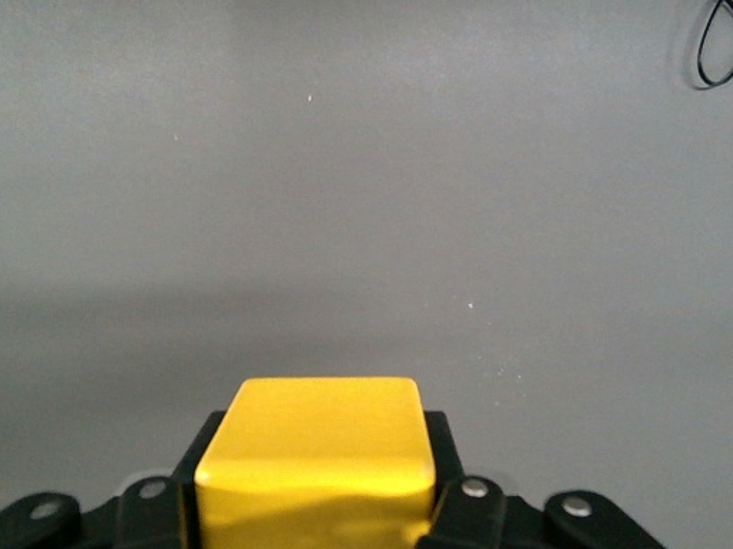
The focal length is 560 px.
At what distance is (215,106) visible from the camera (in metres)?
0.466

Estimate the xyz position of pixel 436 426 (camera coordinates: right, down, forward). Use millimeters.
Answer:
(18, 40, 148)

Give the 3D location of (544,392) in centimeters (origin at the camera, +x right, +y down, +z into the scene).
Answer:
(16.9, 11.2, 53.7)

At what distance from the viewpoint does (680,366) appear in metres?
0.533

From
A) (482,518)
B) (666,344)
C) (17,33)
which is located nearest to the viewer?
(482,518)

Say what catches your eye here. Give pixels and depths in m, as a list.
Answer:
- block [316,450]: 0.121 m

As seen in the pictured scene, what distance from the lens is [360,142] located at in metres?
0.475

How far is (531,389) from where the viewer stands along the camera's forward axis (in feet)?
1.759

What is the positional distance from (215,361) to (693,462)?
18.77 inches

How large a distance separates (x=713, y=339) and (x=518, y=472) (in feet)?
0.732

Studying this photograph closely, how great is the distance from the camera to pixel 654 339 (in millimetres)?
525

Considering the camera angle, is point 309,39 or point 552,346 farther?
point 552,346

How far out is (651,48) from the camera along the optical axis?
18.10 inches

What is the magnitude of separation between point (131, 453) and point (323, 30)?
0.439 metres

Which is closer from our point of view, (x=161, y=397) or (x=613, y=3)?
(x=613, y=3)

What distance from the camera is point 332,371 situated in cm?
53.0

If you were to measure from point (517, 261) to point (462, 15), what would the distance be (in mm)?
217

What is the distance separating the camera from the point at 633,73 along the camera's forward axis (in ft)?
1.525
